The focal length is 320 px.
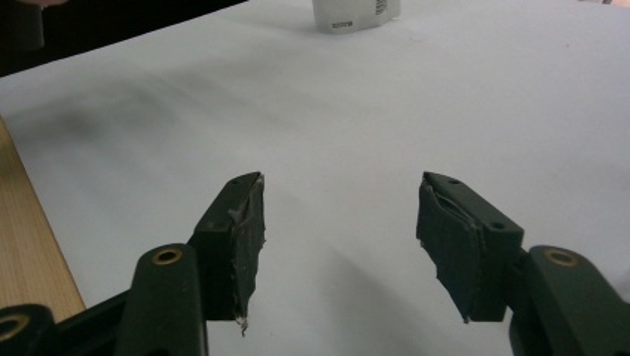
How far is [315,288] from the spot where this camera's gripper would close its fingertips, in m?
0.04

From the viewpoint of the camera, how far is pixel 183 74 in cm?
27.3

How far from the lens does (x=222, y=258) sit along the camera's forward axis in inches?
2.79

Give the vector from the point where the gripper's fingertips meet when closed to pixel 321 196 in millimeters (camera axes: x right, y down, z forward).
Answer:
(-5, 3, 54)

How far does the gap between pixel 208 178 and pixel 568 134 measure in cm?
21.1

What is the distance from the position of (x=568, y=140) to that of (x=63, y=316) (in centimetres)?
25.7

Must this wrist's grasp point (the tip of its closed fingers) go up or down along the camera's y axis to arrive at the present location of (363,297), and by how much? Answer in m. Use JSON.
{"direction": "down", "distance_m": 0.041}

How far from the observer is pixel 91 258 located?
5.78 inches

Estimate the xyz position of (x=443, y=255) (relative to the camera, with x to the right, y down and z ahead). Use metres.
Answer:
(0.034, 0.021, 0.084)

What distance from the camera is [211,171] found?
0.18m

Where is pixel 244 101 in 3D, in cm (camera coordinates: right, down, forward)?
(-5.1, -5.6, 23.7)

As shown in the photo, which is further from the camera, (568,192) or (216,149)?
(216,149)

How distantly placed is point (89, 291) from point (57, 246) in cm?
3.9

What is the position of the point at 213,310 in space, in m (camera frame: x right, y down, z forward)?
(-0.023, 0.030, 0.073)

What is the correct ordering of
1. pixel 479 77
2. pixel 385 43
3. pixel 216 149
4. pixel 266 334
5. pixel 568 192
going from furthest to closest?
pixel 385 43 > pixel 479 77 > pixel 216 149 > pixel 568 192 > pixel 266 334

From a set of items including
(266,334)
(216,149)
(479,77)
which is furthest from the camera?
(479,77)

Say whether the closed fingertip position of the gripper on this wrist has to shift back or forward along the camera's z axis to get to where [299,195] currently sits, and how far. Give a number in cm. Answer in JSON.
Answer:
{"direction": "forward", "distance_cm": 5.6}

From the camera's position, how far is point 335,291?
0.13 m

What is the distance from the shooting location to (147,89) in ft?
0.85

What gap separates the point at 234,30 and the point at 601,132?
320mm

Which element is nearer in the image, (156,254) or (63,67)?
(156,254)

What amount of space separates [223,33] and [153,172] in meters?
0.21

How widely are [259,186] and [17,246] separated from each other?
14.5 cm

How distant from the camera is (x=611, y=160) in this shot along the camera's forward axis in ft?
0.56

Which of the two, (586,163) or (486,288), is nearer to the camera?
(486,288)

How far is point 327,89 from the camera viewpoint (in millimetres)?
242

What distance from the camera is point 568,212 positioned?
150 mm
